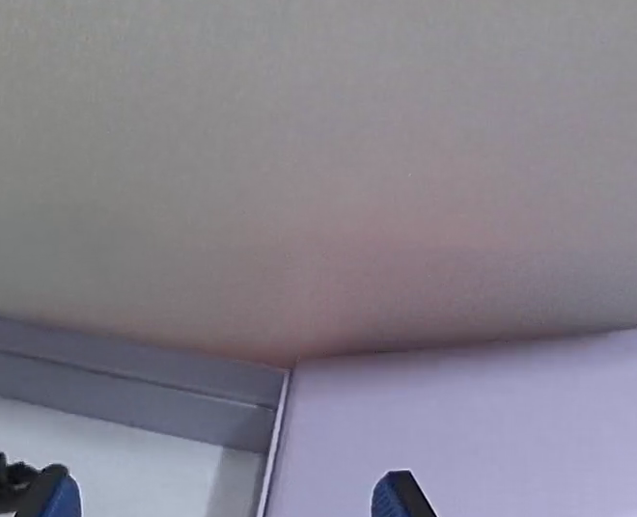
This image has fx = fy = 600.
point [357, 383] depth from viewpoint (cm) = 20
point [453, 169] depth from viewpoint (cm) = 14
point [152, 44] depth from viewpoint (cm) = 11
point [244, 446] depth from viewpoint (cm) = 24
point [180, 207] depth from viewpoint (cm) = 16
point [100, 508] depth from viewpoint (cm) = 21
